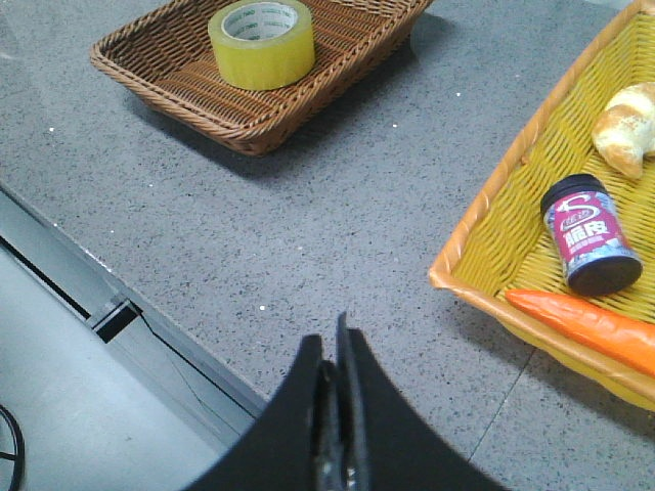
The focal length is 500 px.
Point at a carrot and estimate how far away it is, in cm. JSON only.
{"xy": [588, 327], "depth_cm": 31.8}
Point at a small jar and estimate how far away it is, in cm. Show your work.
Pixel: (588, 235)
Edges: (560, 180), (613, 293)
Size in the image = sqrt((613 - 560)^2 + (293 - 180)^2) = 125 px
Physical size: about 8.8 cm
Depth = focal length * physical size / size in the image = 500 * 8.8 / 125 = 35.2 cm
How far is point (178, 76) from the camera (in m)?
0.572
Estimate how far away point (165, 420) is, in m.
1.169
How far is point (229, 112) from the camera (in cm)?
52.4
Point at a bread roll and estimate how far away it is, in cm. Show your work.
Pixel: (629, 123)
Edges: (623, 89), (623, 173)
Size in the image = 173 - 89 = 84 px
Physical size: about 7.5 cm
Depth = focal length * physical size / size in the image = 500 * 7.5 / 84 = 44.6 cm
